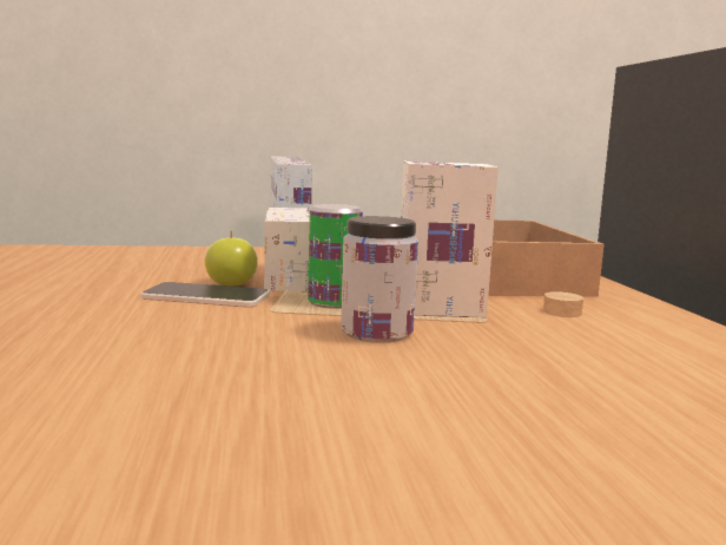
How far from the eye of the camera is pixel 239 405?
514 millimetres

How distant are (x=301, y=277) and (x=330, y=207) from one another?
126 mm

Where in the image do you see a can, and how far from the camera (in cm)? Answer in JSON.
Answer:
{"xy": [328, 253], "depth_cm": 79.0}

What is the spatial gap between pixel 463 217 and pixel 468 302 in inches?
4.02

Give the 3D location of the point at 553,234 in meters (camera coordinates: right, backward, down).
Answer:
(0.308, -1.063, -0.062)

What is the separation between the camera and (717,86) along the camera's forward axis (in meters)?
1.02

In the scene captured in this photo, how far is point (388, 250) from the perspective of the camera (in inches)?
25.91

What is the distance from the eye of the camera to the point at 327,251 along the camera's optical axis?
79.0 centimetres

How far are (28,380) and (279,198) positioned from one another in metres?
2.00

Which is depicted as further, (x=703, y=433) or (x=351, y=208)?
(x=351, y=208)

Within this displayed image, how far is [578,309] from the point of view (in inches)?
32.03

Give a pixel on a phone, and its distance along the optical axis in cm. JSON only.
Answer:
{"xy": [206, 294], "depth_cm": 82.7}

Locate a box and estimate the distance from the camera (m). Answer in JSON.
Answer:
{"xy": [286, 249], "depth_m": 0.875}

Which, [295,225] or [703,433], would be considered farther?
[295,225]

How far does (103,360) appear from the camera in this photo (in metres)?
0.60

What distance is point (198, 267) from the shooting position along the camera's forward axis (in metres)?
1.03

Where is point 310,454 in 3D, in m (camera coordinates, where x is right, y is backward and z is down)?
(-0.035, -0.438, 0.121)

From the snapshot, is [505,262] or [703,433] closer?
[703,433]

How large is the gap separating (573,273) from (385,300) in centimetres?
36.6

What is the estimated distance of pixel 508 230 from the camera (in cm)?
115.4

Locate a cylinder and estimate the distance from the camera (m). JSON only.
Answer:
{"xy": [562, 304], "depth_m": 0.810}
